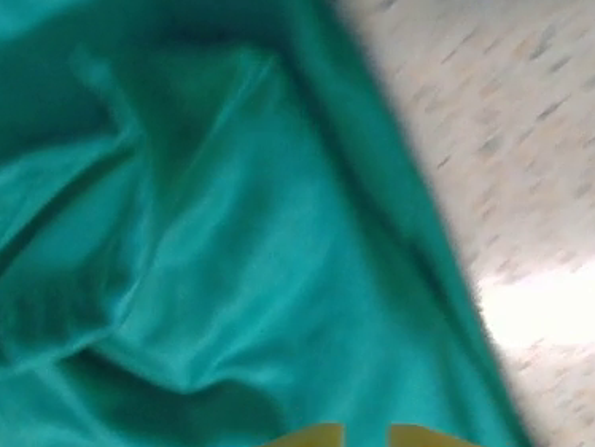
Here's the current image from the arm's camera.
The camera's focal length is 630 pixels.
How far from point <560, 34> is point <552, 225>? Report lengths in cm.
4.4 cm
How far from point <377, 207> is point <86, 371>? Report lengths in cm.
10.4 cm
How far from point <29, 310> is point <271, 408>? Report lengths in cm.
6.6 cm
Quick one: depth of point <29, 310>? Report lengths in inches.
6.3 in
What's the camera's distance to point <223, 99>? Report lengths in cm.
14.1 cm
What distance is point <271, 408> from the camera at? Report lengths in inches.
6.7 in
